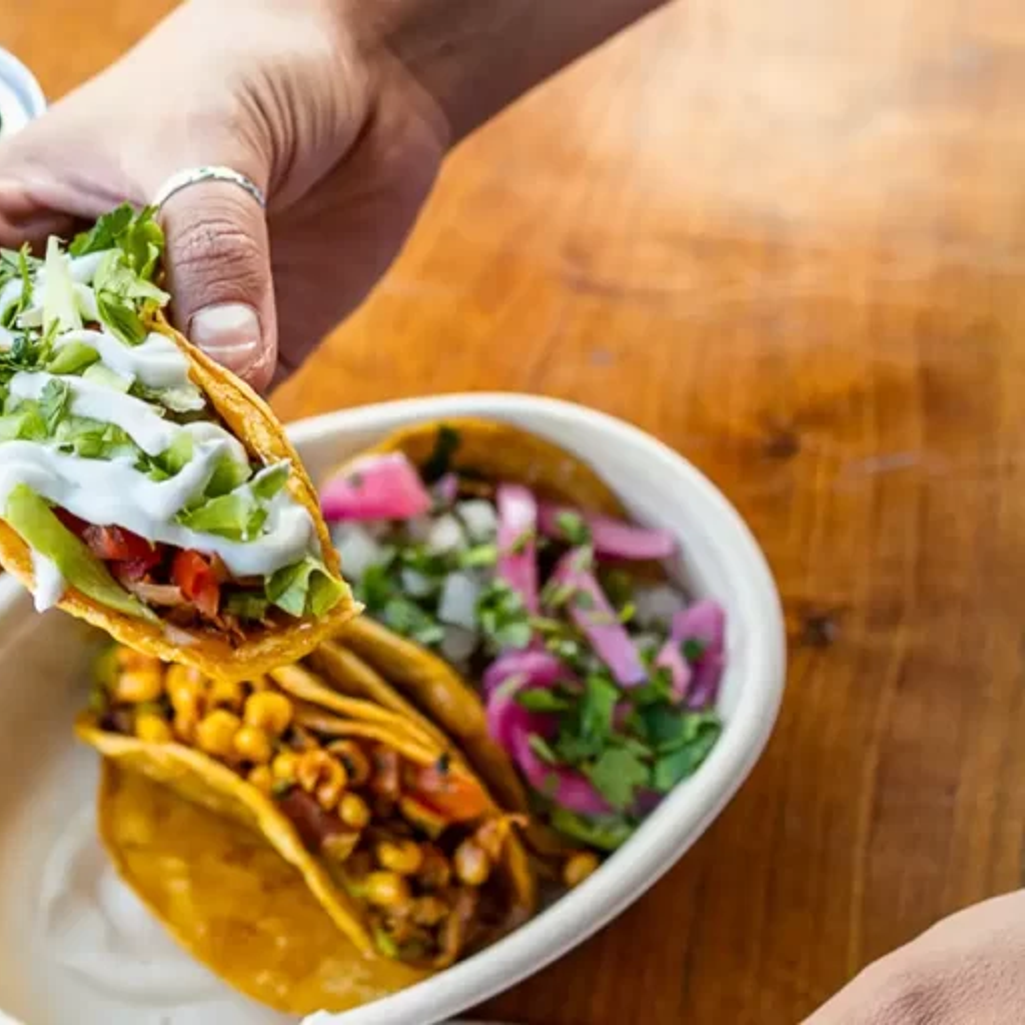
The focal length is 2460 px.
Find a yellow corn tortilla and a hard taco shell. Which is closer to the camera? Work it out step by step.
Yellow corn tortilla: at (279, 839), depth ≈ 56.9 cm
Hard taco shell: at (165, 633), depth ≈ 45.6 cm
Comparison: 45.6 < 56.9
Closer to the camera: hard taco shell
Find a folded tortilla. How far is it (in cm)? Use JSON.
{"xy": [293, 847], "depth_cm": 56.8}
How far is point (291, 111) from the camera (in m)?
0.574
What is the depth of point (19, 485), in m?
0.447
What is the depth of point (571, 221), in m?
0.684
